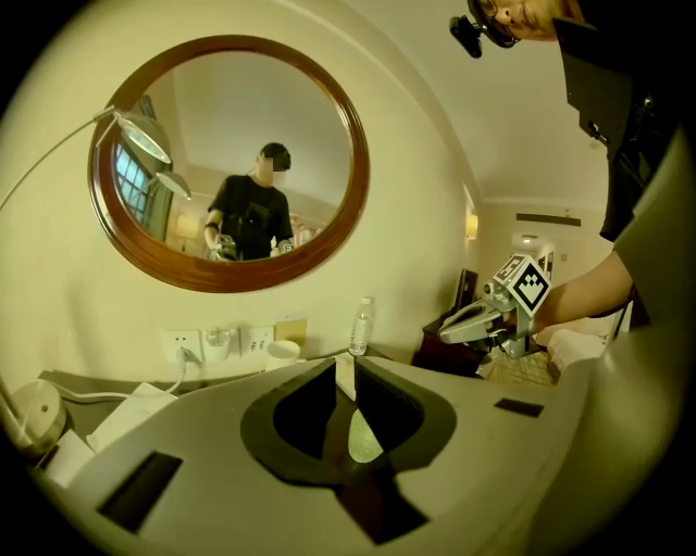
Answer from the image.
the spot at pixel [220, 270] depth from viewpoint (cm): 30.7
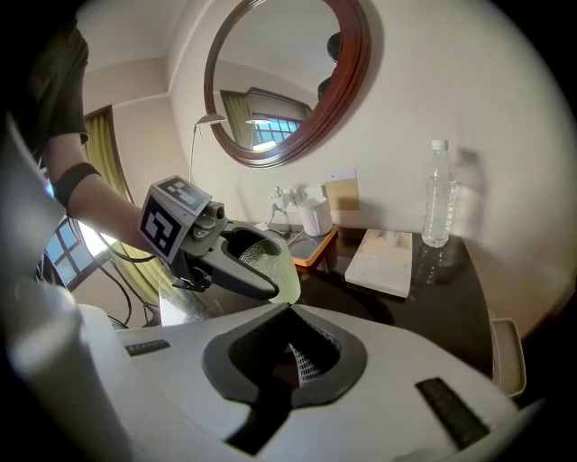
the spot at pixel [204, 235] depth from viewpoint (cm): 14.4
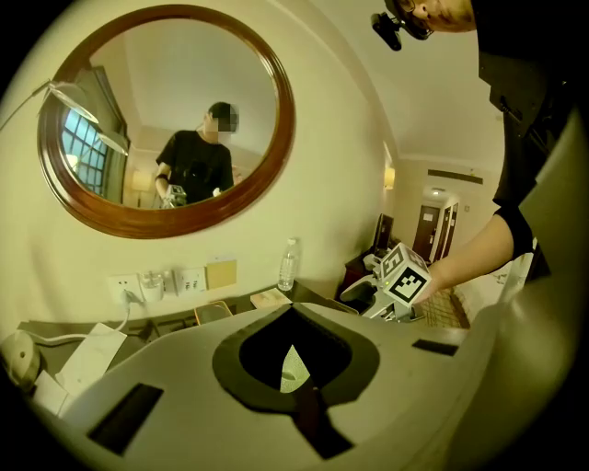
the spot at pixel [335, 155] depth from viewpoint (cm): 73.1
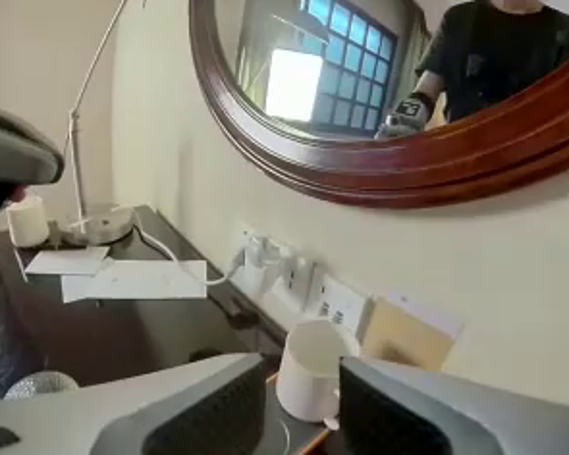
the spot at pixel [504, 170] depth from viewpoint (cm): 19.2
